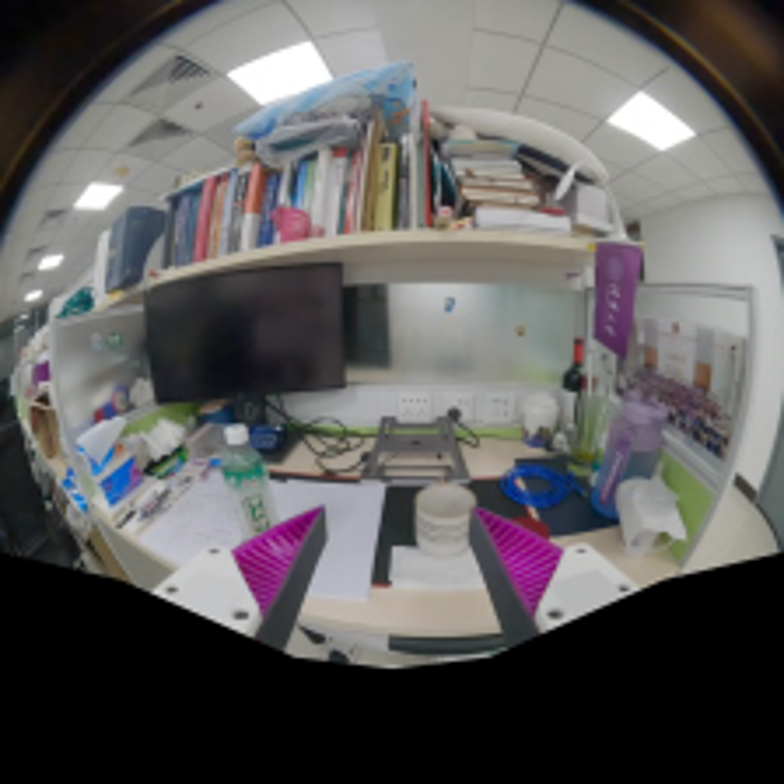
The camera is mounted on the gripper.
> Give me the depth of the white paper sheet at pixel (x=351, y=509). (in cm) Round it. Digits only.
52
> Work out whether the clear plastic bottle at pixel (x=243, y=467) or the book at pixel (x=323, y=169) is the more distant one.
book
